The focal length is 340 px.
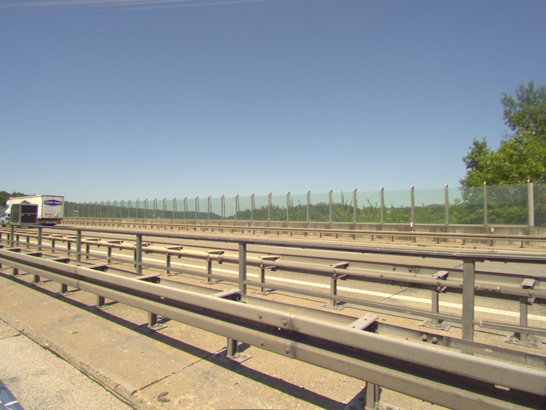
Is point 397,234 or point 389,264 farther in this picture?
point 397,234

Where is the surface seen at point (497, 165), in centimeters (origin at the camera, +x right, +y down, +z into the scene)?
(1424, -245, 2252)

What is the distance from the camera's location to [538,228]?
19.0 metres

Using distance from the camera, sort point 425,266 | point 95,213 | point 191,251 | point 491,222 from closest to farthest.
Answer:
point 191,251
point 425,266
point 491,222
point 95,213

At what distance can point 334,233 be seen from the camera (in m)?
24.8

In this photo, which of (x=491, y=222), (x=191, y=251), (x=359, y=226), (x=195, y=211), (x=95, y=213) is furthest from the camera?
(x=95, y=213)

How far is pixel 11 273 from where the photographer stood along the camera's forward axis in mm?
7350

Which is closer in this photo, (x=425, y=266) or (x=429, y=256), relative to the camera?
(x=425, y=266)

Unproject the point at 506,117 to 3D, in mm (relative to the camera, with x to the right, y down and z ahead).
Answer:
(24146, -8808, 36741)

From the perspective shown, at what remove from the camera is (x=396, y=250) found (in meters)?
17.1

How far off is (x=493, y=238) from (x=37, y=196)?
48.0 m

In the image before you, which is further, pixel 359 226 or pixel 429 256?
pixel 359 226

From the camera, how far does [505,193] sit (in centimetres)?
2005

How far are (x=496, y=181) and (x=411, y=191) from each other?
639 centimetres

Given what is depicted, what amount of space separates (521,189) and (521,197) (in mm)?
441

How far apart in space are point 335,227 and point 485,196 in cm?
969

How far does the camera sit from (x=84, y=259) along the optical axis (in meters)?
9.48

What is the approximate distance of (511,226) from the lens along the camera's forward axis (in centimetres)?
1987

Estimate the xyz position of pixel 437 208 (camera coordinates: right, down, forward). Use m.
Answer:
(10.30, 0.19, 22.09)

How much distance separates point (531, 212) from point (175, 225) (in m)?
31.5

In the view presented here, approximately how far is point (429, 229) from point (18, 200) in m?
52.6

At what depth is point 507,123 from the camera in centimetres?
3660

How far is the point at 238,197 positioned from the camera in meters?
32.8
